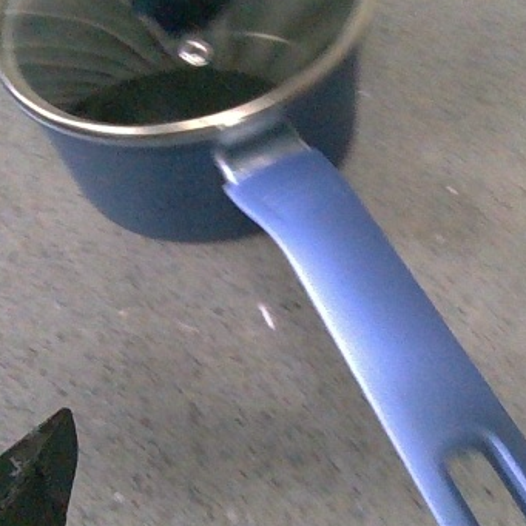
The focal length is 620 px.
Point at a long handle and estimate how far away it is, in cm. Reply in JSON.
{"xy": [437, 406], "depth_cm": 16.0}
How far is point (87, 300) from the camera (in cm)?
30.1
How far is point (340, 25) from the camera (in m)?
0.245
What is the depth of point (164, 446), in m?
0.261
